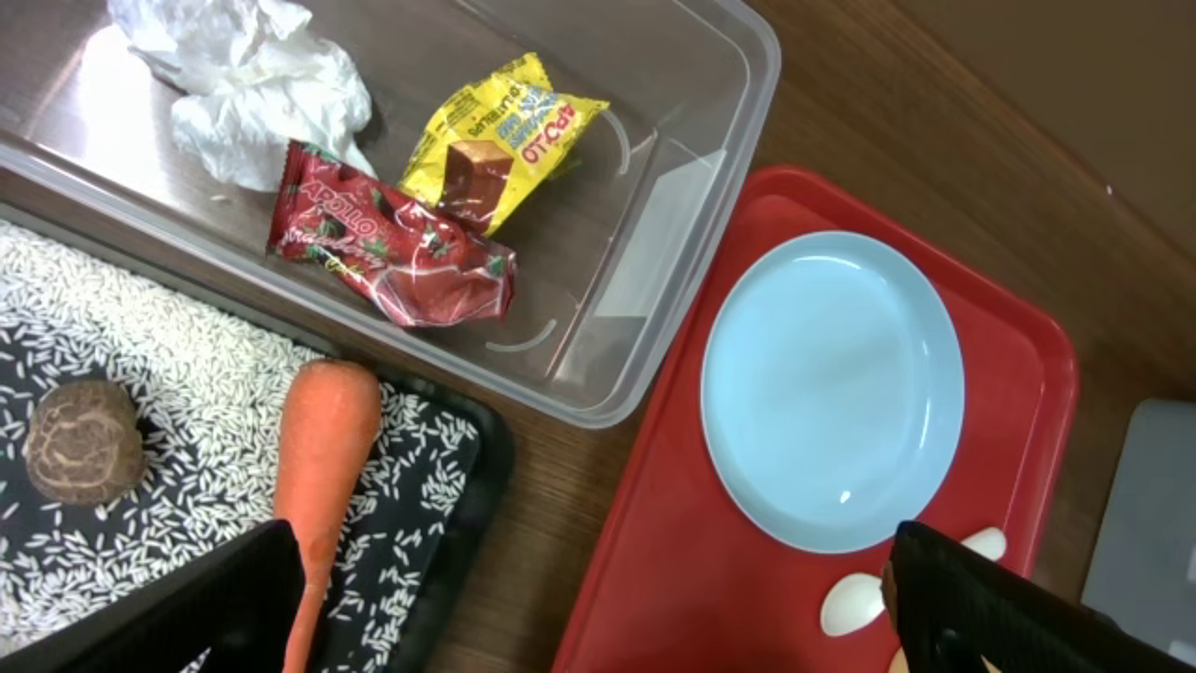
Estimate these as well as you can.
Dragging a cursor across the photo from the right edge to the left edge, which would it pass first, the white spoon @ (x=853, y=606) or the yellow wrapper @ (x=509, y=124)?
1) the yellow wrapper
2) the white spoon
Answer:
2
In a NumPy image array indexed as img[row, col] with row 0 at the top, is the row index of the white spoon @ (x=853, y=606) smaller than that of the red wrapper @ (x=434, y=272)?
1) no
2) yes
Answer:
1
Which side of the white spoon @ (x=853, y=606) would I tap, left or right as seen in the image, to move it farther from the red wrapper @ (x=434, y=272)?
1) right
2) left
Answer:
2
